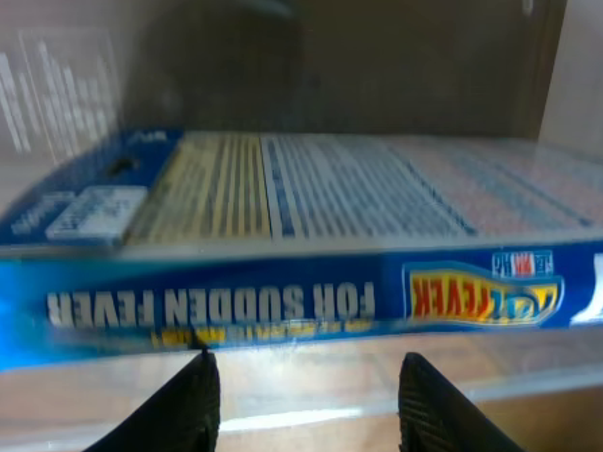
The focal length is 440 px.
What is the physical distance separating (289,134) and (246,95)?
0.075ft

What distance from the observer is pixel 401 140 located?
0.174 m

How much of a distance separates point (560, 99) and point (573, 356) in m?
0.158

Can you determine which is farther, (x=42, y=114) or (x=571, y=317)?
(x=42, y=114)

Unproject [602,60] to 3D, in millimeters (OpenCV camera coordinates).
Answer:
(127, -70, 180)

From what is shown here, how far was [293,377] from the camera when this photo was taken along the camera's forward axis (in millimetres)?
235

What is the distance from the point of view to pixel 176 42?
6.25 inches

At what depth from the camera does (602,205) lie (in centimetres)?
10.7

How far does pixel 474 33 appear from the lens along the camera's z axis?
170 mm

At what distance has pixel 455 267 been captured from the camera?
3.28 inches

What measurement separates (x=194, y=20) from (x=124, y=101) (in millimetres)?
40

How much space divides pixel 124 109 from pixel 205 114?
3.0 centimetres

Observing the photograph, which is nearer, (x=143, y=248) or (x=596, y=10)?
(x=143, y=248)

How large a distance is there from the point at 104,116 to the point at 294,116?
72 millimetres

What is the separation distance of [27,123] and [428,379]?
0.165 m

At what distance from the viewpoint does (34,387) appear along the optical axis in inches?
8.50

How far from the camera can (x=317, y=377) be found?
23.7cm

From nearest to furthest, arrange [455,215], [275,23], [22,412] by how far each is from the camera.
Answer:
[455,215], [275,23], [22,412]

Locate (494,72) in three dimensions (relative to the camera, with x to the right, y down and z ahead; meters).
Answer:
(0.079, -0.063, 0.177)

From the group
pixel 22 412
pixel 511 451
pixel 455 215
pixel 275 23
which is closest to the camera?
pixel 511 451

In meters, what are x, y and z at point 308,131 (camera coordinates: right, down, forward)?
(0.003, -0.038, 0.179)

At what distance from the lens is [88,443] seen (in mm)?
236

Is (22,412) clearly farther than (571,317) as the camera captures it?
Yes
